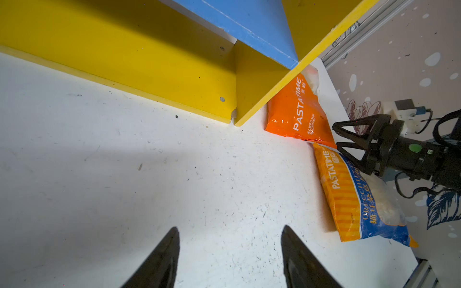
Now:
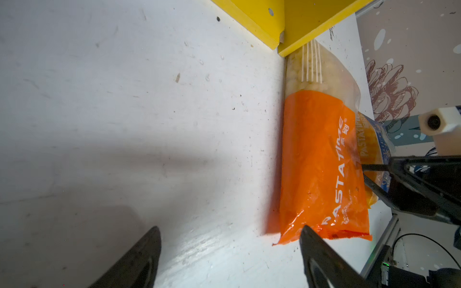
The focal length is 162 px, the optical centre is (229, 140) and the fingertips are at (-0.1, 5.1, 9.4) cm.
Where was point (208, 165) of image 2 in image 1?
[161, 229]
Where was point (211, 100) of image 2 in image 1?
[168, 177]
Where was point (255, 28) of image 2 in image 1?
[208, 114]
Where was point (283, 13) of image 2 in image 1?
[235, 96]
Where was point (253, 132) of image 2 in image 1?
[207, 195]
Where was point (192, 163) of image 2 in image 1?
[147, 230]
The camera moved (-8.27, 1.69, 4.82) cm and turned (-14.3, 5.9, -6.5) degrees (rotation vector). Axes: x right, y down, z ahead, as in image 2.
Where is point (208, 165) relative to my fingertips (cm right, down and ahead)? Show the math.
Match in image 1: (161, 229)
Lens distortion: small
Corrected for the turn = (161, 229) rotated by (14.3, -5.9, 6.5) degrees = (141, 176)
Disparity in x = 141 - 208 = -67 px
Pixels from centre = 141 - 229 = -88 px
Depth = (focal length * move right - pixels from centre * move ahead) / disparity = (162 * (-8.27) - (-88) * 4.82) / (-67) = (-1339.74 - (-424.16)) / (-67) = -915.58 / (-67) = 13.7 cm
Right of the camera = (x - centre x) * depth / focal length = (208 - 229) * 13.7 / 162 = -1.8 cm
Down from the camera = (y - centre y) * depth / focal length = (165 - 140) * 13.7 / 162 = 2.1 cm
From the fingertips = (right, down, depth) - fingertips = (-1.8, 2.1, 13.7) - (-0.1, 5.1, 9.4) = (-1.7, -3.0, 4.3) cm
Between the fingers? no
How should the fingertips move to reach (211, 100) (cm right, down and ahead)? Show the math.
Match in image 1: (168, 177)
Lens distortion: small
Corrected for the turn = (168, 177) rotated by (14.3, -5.9, 6.5) degrees = (148, 128)
Disparity in x = 148 - 211 = -63 px
Pixels from centre = 148 - 229 = -81 px
Depth = (focal length * move right - pixels from centre * move ahead) / disparity = (162 * (-8.27) - (-81) * 4.82) / (-63) = (-1339.74 - (-390.42)) / (-63) = -949.32 / (-63) = 15.1 cm
Right of the camera ~ -1.7 cm
Down from the camera ~ -3.5 cm
From the fingertips = (right, down, depth) - fingertips = (-1.7, -3.5, 15.1) - (-0.1, 5.1, 9.4) = (-1.6, -8.6, 5.7) cm
Between the fingers? no
